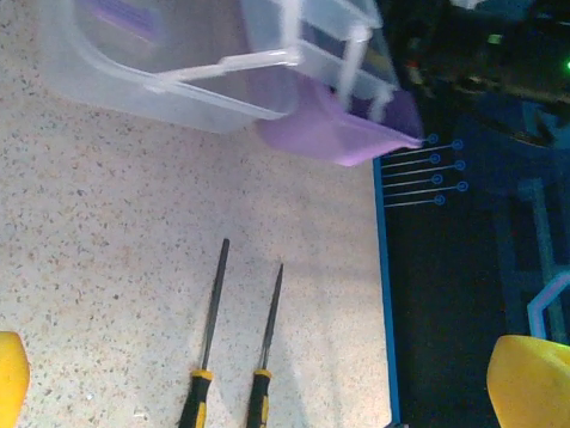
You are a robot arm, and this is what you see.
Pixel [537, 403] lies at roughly 84 millimetres from the camera.
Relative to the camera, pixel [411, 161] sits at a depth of 851 millimetres.
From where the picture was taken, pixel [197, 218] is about 390 millimetres away.
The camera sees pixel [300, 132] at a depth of 345 millimetres.
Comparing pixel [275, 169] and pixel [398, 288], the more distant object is pixel [398, 288].
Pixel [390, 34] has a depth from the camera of 355 millimetres.
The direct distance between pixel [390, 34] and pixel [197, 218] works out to 212 millimetres.
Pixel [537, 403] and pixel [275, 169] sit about 441 millimetres from each other.
